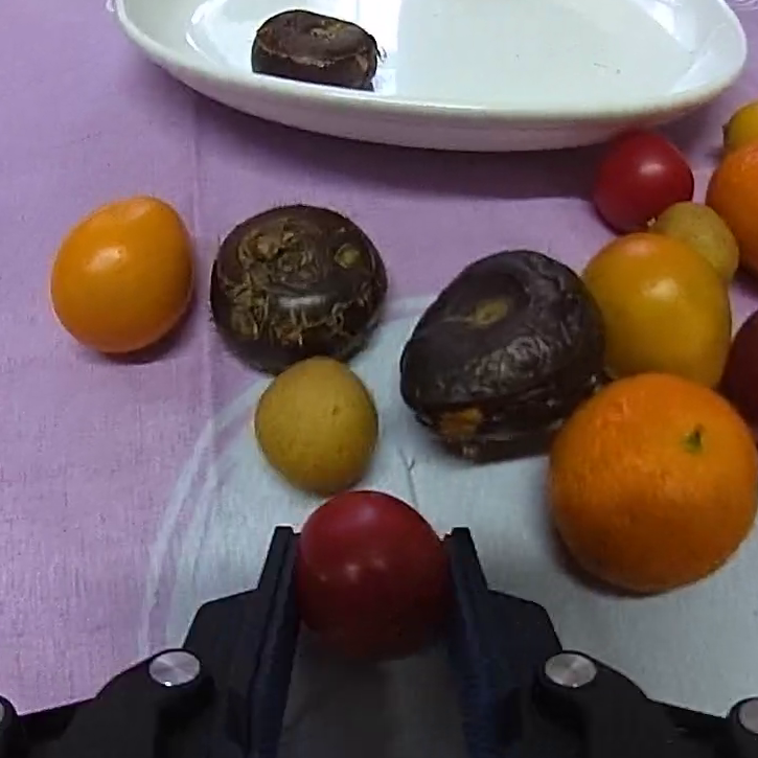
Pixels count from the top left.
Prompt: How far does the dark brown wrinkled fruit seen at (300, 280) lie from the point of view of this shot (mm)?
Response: Somewhere near 142 mm.

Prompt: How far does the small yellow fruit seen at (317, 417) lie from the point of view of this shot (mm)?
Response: Somewhere near 124 mm.

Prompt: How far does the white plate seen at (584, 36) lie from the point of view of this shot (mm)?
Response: Somewhere near 234 mm.

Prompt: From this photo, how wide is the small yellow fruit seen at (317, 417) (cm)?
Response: My estimate is 2.6 cm.

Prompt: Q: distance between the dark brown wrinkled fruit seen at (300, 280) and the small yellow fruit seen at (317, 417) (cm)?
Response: My estimate is 3.6 cm.

